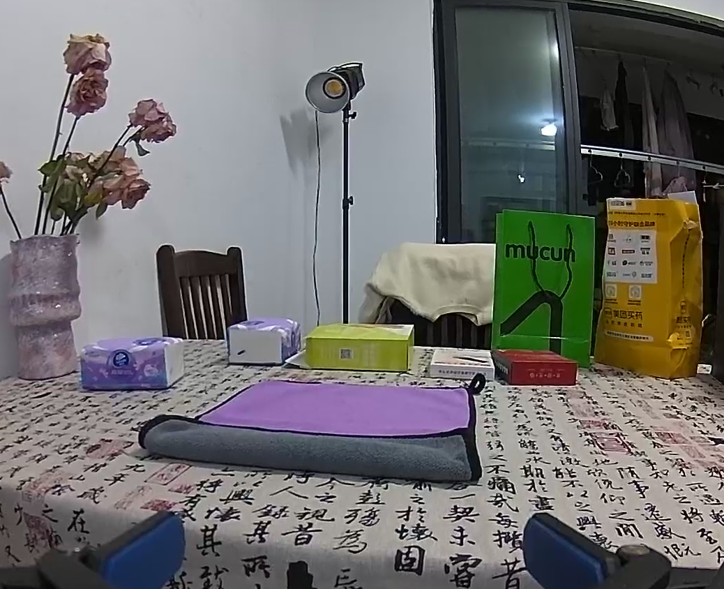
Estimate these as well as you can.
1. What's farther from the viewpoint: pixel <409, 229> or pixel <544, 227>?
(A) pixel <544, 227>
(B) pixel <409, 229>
B
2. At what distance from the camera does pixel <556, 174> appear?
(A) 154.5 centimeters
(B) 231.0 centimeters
B
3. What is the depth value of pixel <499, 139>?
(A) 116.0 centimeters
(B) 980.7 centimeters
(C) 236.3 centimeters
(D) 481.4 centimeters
C
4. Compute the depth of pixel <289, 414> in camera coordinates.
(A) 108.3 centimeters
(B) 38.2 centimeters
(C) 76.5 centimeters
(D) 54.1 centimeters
D
